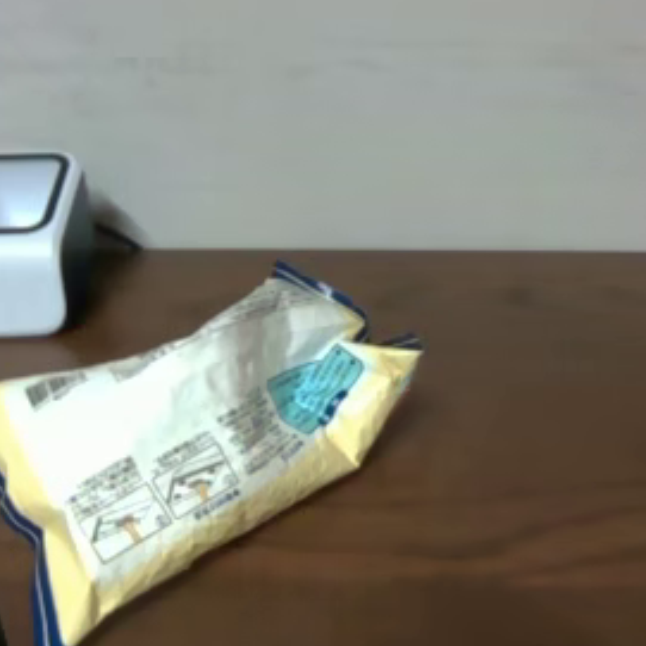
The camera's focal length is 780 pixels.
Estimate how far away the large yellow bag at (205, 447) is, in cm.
32.1
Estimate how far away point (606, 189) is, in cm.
57.6
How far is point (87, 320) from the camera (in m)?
0.509
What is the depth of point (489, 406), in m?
0.422
